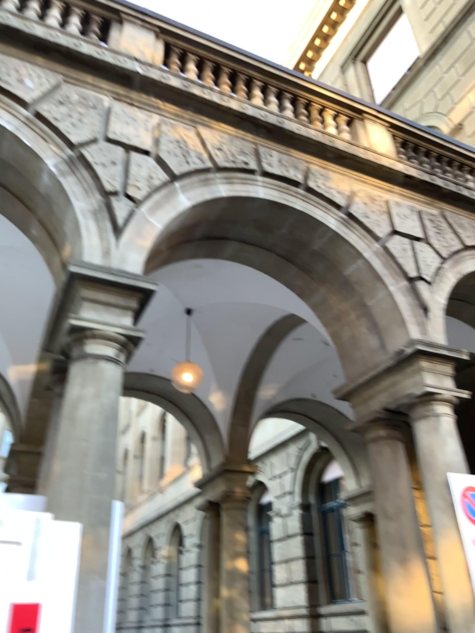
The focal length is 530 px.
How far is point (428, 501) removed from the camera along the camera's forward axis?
169 inches

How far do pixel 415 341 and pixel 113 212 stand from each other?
2915mm

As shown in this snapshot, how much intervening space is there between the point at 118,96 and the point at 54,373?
2.50 meters

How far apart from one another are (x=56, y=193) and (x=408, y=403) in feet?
11.3

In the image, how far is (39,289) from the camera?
4434 millimetres

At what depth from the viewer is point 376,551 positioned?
488 centimetres

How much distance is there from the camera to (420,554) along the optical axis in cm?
428

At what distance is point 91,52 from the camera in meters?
4.50

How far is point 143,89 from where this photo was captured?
4836mm

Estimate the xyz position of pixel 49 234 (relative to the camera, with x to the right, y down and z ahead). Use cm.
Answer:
(-161, -65, 457)

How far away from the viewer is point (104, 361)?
11.2ft

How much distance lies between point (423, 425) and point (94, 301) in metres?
2.90

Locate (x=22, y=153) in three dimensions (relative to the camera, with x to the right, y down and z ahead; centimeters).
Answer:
(-168, -123, 417)

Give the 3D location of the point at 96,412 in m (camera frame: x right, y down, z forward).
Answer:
(-0.85, 0.62, 3.22)

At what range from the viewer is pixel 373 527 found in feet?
16.3

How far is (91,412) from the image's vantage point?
321 centimetres
